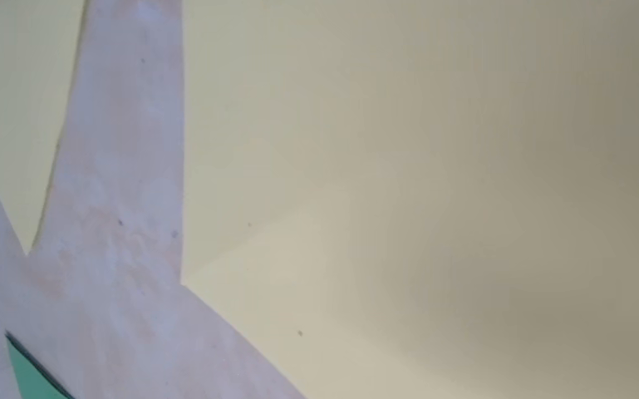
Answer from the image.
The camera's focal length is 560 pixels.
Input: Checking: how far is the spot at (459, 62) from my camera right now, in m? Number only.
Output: 0.09
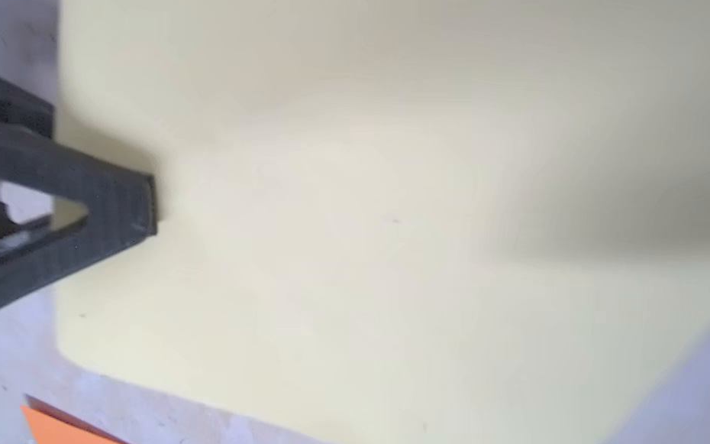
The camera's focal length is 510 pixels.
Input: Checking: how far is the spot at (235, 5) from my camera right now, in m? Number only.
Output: 0.12
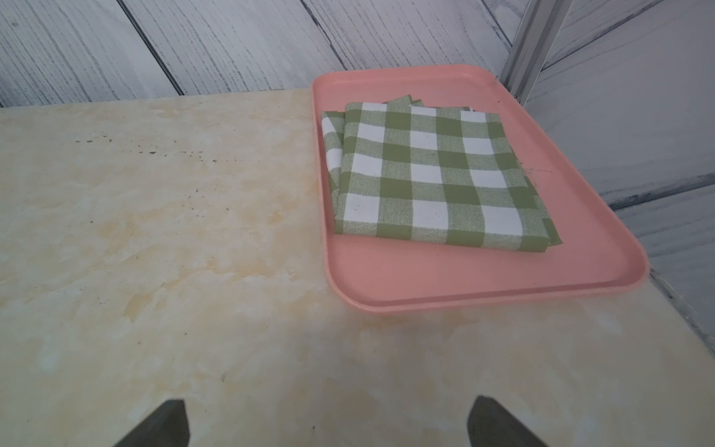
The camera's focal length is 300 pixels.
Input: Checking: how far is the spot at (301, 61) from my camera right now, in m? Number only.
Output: 0.37
